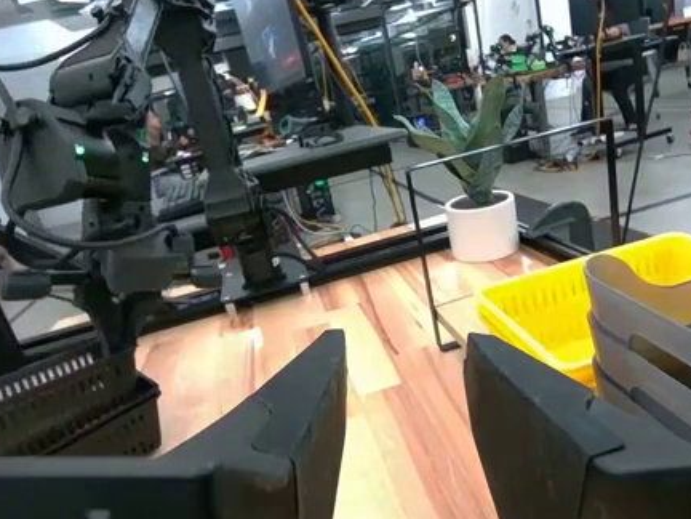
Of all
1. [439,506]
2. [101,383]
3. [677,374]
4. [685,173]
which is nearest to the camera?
[677,374]

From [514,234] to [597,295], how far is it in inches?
20.24

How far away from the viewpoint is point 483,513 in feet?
1.01

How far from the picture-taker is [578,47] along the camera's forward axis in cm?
358.7

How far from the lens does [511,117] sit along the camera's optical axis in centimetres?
63.8

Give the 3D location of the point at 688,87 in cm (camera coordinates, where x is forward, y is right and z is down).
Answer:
(428.7, 294.4, -147.3)

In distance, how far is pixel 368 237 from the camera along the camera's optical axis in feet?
2.81

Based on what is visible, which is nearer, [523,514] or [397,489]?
[523,514]

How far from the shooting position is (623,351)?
0.19m

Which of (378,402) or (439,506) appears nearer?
(439,506)

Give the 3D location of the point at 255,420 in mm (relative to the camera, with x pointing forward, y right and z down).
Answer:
(67, -11, 21)

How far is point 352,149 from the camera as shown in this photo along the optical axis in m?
1.09

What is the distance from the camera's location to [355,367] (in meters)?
0.51

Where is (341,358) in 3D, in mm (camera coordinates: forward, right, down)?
(91, -1, 17)

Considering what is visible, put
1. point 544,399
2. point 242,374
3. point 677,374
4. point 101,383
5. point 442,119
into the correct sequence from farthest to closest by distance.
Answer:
point 442,119 > point 242,374 > point 101,383 > point 677,374 > point 544,399

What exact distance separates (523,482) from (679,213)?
3.26 metres

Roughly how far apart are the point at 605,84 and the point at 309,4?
10.359 feet

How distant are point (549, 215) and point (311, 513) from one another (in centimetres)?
67.7

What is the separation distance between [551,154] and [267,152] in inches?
127.40

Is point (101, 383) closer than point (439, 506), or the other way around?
point (439, 506)

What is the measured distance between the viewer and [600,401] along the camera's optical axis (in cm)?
7.2

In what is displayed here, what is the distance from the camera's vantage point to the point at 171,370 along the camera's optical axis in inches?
23.69

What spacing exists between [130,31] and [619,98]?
3.92m
